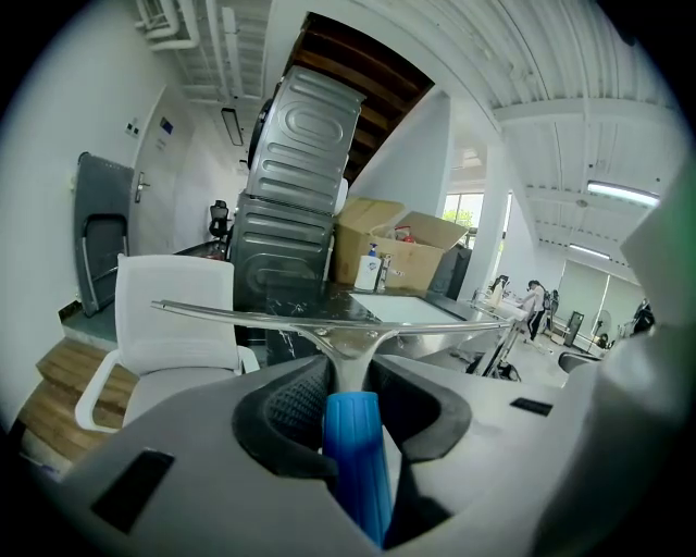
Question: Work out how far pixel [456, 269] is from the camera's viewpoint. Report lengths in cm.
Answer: 176.2 centimeters, roughly.

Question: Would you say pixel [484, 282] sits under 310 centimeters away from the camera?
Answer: yes

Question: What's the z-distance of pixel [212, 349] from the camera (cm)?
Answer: Depth: 50.5 centimeters.

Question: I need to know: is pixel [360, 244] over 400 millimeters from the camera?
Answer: yes

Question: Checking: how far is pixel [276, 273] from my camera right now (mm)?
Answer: 872 millimeters.

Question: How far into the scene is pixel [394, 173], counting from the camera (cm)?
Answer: Approximately 171.1 centimeters.

